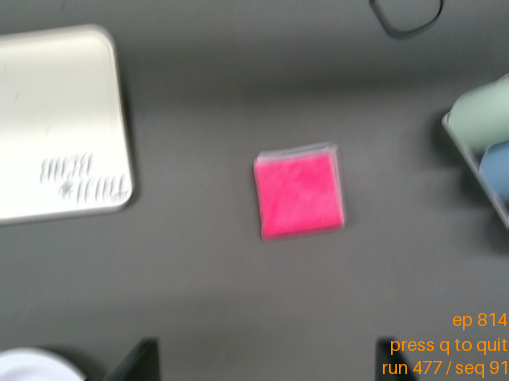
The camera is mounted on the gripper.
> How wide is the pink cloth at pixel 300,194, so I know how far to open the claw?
121 mm
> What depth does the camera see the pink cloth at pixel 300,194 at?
532 mm
